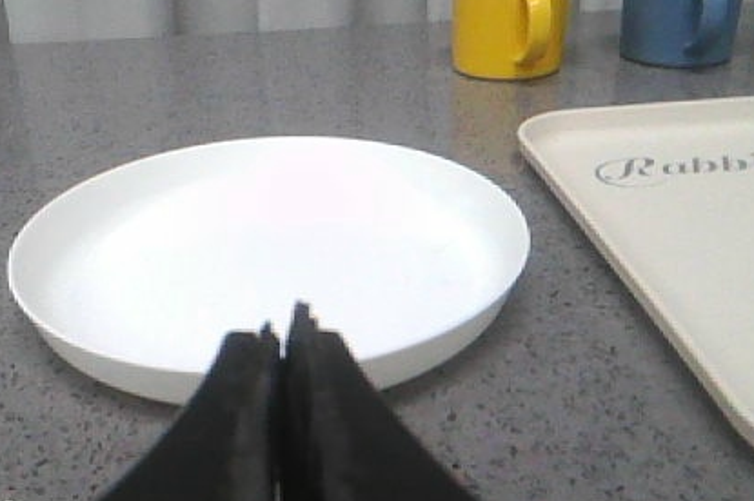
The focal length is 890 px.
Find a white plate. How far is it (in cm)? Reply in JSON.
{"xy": [178, 249], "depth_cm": 36.5}
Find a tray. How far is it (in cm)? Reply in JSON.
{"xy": [724, 206], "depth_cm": 36.9}
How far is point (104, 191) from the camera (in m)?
0.39
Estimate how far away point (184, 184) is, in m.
0.41
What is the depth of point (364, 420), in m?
0.09
